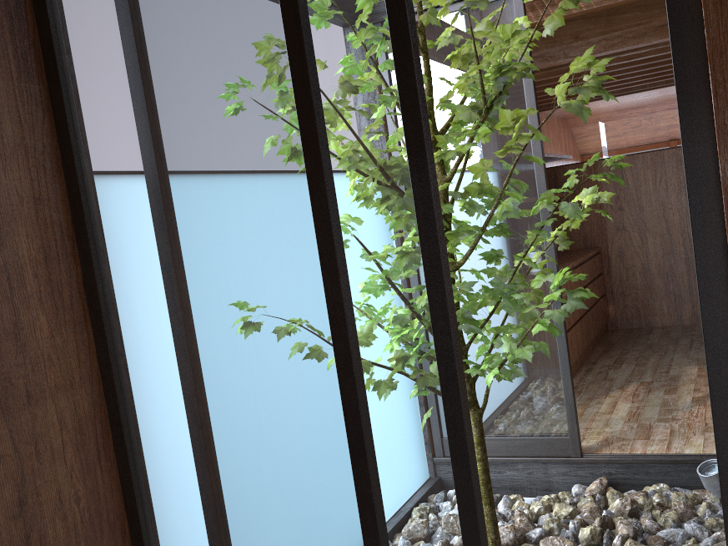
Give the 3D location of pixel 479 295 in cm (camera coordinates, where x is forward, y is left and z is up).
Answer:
(261, -41, -8)

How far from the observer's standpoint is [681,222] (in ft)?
20.6

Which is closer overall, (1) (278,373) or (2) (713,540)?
(1) (278,373)

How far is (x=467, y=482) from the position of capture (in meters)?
1.62

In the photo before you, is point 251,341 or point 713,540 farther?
point 713,540

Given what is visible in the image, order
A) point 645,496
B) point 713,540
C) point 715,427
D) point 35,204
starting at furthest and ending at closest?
point 645,496 > point 713,540 > point 35,204 > point 715,427

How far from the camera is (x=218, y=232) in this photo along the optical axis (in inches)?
70.8

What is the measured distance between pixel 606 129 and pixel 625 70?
3.80 feet

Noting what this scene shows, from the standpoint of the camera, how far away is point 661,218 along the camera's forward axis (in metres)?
6.35

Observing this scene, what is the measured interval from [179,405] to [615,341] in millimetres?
4956

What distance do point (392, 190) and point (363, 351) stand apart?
379mm

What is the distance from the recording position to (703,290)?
1345mm

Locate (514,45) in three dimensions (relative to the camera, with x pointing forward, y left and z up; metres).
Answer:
(2.92, -0.60, 0.90)

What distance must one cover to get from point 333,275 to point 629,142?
5493mm

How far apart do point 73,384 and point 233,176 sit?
69 centimetres

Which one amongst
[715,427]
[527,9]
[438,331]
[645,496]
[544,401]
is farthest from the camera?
[527,9]

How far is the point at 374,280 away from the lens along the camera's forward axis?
168 cm

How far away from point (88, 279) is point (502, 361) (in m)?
1.34

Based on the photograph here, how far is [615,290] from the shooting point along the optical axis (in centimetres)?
660

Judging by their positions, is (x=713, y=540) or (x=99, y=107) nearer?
(x=99, y=107)

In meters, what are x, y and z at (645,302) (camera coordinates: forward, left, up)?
(6.50, -2.52, -0.26)

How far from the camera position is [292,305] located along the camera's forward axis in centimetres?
173

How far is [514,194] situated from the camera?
2.20 m
